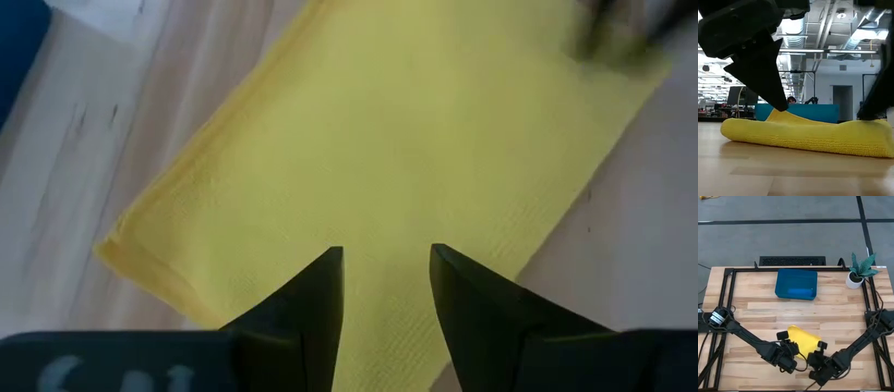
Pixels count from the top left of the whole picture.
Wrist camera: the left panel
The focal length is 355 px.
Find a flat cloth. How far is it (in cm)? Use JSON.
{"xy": [384, 271], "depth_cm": 14.9}
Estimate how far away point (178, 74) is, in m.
0.217
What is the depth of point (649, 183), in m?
0.134
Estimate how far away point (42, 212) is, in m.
0.230
